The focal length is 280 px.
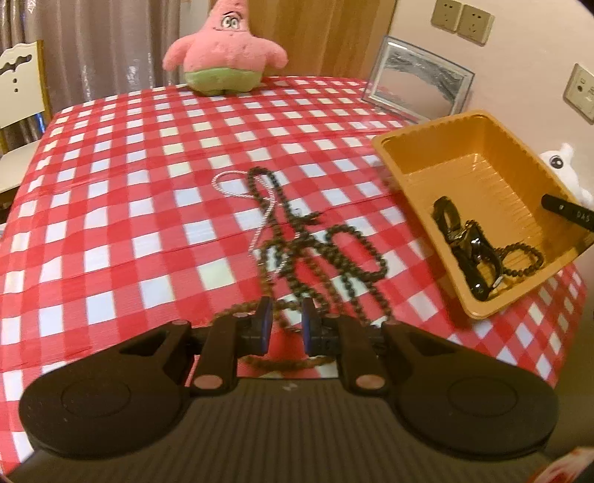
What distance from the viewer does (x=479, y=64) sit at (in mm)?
424

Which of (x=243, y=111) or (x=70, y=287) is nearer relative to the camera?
(x=70, y=287)

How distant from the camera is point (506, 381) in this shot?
0.153 ft

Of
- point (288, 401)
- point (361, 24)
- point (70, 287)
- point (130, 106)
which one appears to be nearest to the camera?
point (288, 401)

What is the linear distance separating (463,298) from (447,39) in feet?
2.105

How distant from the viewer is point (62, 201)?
0.252 m

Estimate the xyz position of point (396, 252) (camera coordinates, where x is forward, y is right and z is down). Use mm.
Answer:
(285, 116, 18)

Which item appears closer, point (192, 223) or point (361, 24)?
point (192, 223)

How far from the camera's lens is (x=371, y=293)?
24.6 cm

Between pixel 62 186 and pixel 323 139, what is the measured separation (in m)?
0.393

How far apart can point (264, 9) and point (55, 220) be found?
1.907 feet

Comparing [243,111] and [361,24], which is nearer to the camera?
[243,111]

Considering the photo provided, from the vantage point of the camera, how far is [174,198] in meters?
0.288

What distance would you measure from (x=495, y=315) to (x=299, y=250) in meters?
0.238

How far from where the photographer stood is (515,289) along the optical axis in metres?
0.193

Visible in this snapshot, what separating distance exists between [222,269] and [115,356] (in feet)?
0.585

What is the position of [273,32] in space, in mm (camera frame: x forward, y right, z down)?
(518, -38, -473)

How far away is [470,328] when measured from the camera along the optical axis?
229 mm

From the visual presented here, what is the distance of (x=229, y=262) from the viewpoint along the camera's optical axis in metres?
0.246

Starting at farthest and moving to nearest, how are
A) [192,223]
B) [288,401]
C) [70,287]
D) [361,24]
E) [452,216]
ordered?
[361,24], [452,216], [192,223], [70,287], [288,401]

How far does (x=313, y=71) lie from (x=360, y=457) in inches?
30.46

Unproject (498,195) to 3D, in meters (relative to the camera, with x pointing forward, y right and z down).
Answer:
(0.315, 0.303, -0.058)

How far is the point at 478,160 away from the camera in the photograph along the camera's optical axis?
1.164ft
